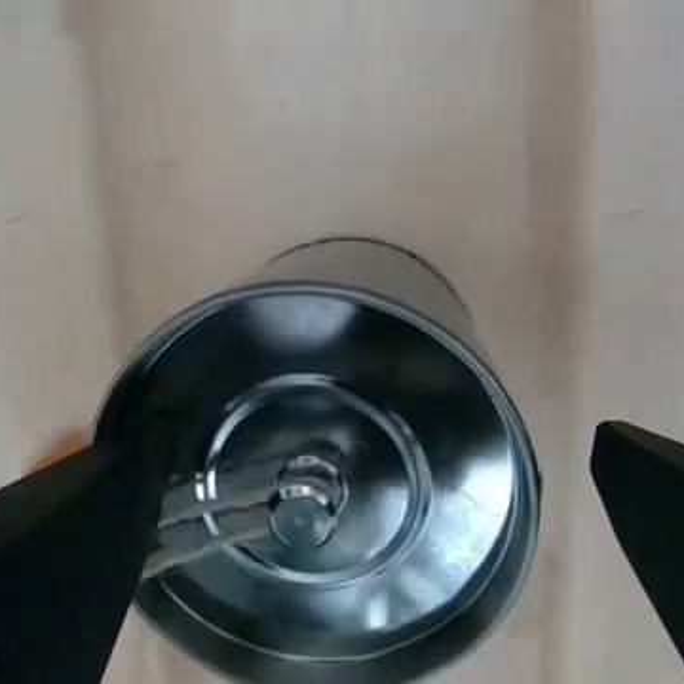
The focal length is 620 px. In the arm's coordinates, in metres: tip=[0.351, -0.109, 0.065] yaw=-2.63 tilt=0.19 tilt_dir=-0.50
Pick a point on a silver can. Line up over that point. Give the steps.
Silver can: at (318, 371)
Going straight down, the gripper lands at: (386, 454)
Gap right in the image: about -0.012 m
Gap up in the image: about 0.016 m
Image right, in the arm's axes = (cos(yaw), sin(yaw)) = (cos(-2.63), sin(-2.63)) = (-0.872, -0.490)
Image up, in the arm's axes = (-sin(yaw), cos(yaw)) = (0.490, -0.872)
Move = gap right * image right + gap up * image up = -0.012 * (-0.872, -0.490) + 0.016 * (0.490, -0.872) = (0.018, -0.008) m
New position = tip + move = (0.351, -0.109) + (0.018, -0.008) = (0.369, -0.117) m
Length of the move = sqrt(0.018^2 + (-0.008)^2) = 0.01970 m
Lined up already (within 0.02 m)? 0.01970 < 0.02, so yes
